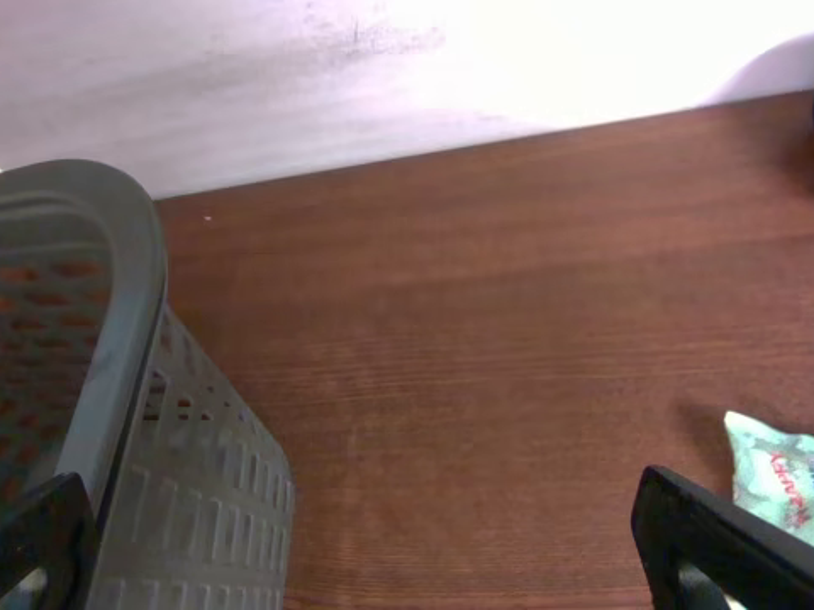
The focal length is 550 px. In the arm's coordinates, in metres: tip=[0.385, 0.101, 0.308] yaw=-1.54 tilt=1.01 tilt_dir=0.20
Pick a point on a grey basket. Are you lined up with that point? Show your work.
Grey basket: at (4, 338)
Spot straight below the gripper: (487, 597)
Error right in the picture ≈ -0.256 m
Error up in the picture ≈ 0.127 m
Picture right, in the arm's axes = (cos(yaw), sin(yaw)) = (cos(-1.54), sin(-1.54)) = (0.031, -1.000)
Picture up, in the arm's axes = (-sin(yaw), cos(yaw)) = (1.000, 0.031)
Move = error right × picture right + error up × picture up = -0.256 × (0.031, -1.000) + 0.127 × (1.000, 0.031) = (0.119, 0.260) m
Target = tip + move = (0.385, 0.101) + (0.119, 0.260) = (0.504, 0.361) m
Length of the move = √(0.119² + 0.260²) = 0.286 m
Lined up (within 0.02 m)? 0.286 ≥ 0.02, so no
